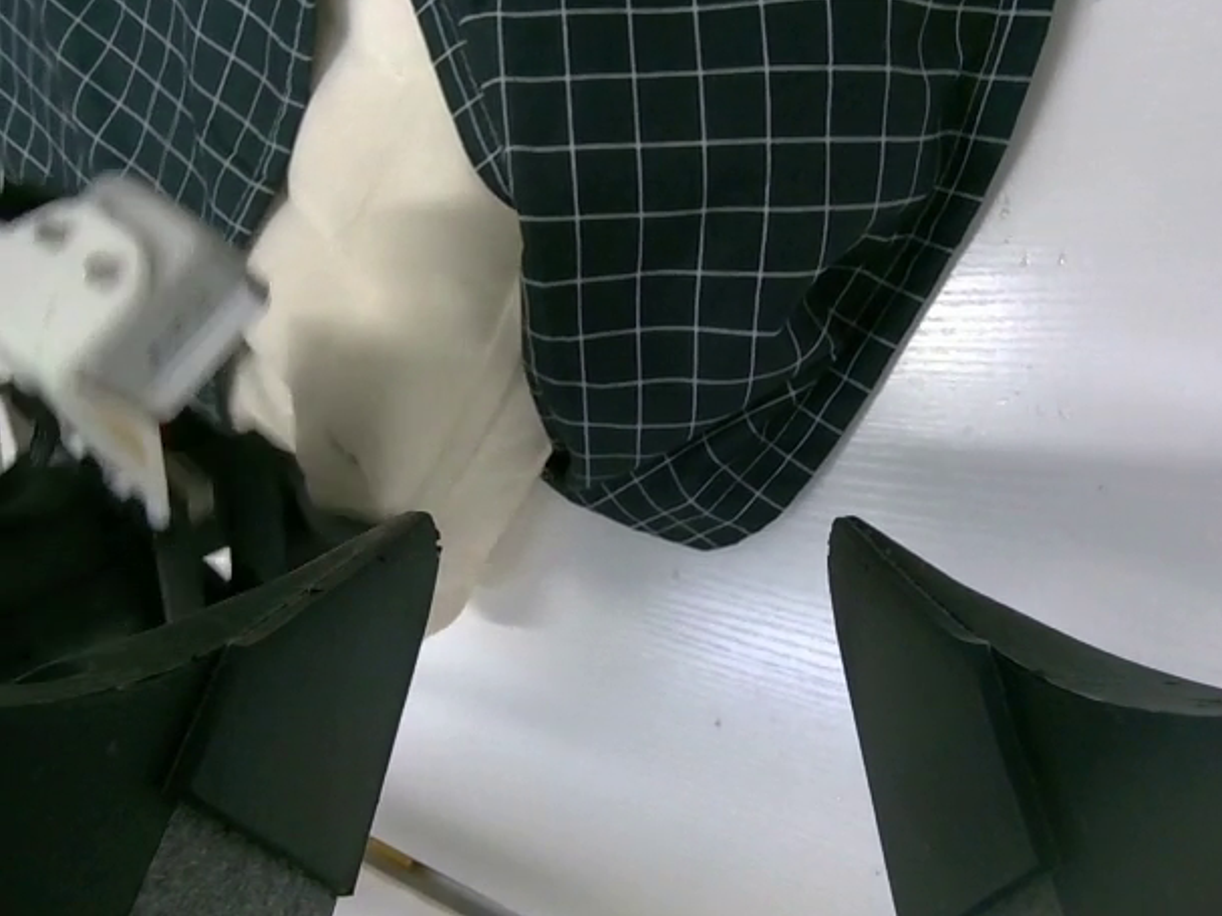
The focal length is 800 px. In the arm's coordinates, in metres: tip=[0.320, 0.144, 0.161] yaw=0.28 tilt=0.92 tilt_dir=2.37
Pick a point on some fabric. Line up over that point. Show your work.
Fabric: at (743, 151)
Going straight down, the gripper lands at: (878, 446)
Error right in the picture ≈ -0.015 m
Error up in the picture ≈ 0.085 m
Picture right, in the arm's axes = (cos(yaw), sin(yaw)) = (cos(0.28), sin(0.28)) = (0.961, 0.276)
Picture up, in the arm's axes = (-sin(yaw), cos(yaw)) = (-0.276, 0.961)
Move = error right × picture right + error up × picture up = -0.015 × (0.961, 0.276) + 0.085 × (-0.276, 0.961) = (-0.038, 0.078) m
New position = tip + move = (0.320, 0.144) + (-0.038, 0.078) = (0.282, 0.222) m
Length of the move = √((-0.038)² + 0.078²) = 0.087 m
Lined up before the move (within 0.02 m)? 0.087 ≥ 0.02, so no
